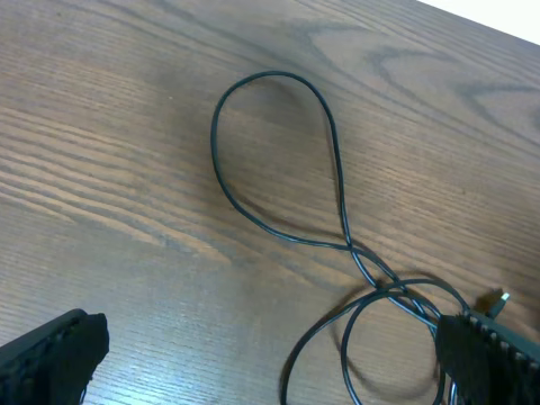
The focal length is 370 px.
Pixel 240,237 has a depth from the camera of 32.4 centimeters.
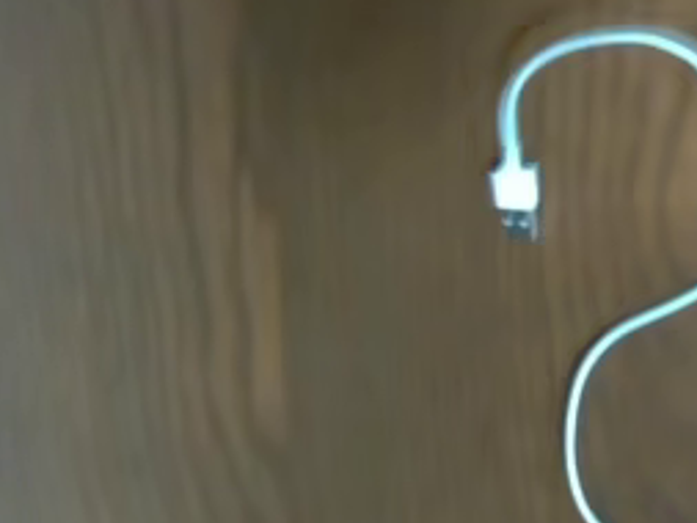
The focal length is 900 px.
Pixel 480,312 has a depth from the camera of 33.3 centimeters.
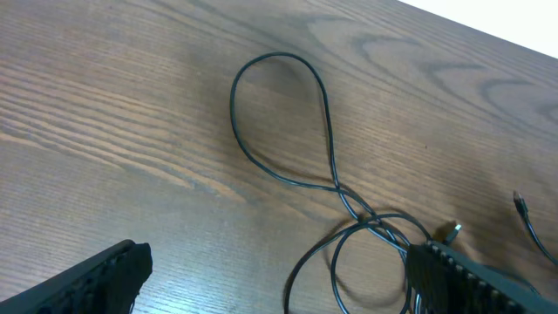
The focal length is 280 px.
Pixel 323,280 has a depth from the camera of 31.2 centimeters.
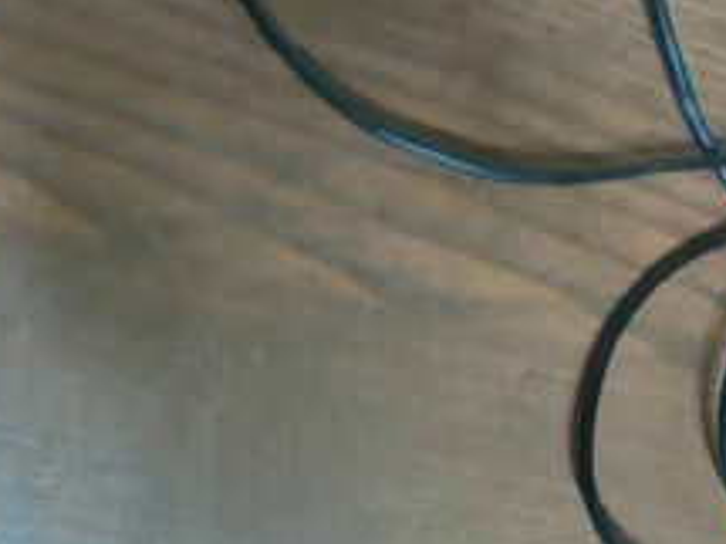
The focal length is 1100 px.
Pixel 180,373 has a depth from the camera of 29.0 centimeters.
